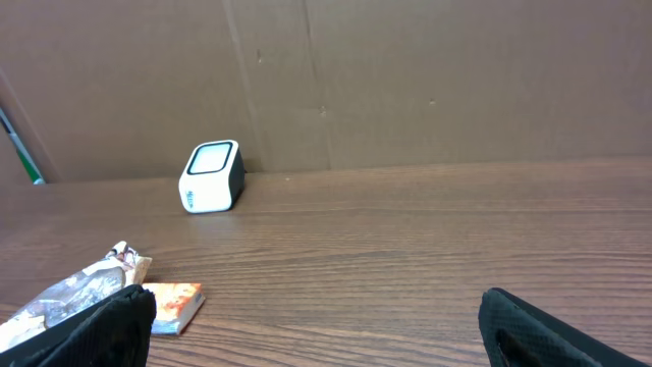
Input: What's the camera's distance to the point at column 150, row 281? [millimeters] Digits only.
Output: 420
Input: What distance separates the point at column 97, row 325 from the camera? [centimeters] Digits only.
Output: 7.3
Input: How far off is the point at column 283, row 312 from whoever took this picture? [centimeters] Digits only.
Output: 34.0
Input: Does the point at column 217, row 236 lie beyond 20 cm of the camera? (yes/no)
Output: yes
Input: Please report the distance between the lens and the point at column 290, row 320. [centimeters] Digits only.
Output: 32.9
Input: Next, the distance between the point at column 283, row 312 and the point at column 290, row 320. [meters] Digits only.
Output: 0.014
